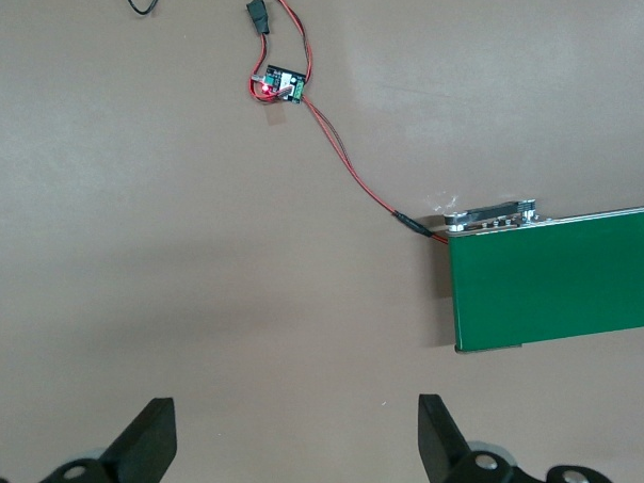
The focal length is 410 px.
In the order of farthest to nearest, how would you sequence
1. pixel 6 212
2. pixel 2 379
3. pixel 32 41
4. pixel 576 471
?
pixel 2 379
pixel 6 212
pixel 32 41
pixel 576 471

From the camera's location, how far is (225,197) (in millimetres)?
547

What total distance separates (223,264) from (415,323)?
280 mm

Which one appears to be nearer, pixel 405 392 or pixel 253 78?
pixel 253 78

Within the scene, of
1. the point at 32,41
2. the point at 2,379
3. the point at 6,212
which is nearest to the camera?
the point at 32,41

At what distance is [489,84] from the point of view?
524 mm

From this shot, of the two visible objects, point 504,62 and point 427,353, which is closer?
point 504,62

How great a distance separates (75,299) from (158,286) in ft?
0.39

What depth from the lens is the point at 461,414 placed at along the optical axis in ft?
2.00

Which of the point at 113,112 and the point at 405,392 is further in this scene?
the point at 405,392

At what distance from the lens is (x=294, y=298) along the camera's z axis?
1.882 ft

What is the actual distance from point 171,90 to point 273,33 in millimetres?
146

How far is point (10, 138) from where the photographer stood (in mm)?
531

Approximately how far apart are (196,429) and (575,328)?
1.776 feet

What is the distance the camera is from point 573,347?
0.59 m

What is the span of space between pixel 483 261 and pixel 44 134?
1.891ft

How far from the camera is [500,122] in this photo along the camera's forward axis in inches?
20.97

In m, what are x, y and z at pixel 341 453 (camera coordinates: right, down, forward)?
(0.030, 0.323, 0.620)

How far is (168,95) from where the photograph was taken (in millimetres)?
524

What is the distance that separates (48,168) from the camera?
0.54 m

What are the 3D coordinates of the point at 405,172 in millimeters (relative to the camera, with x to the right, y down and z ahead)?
(110, -91, 544)

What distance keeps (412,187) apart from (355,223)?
88mm

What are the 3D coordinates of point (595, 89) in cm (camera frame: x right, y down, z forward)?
(35.0, -19.5, 52.5)
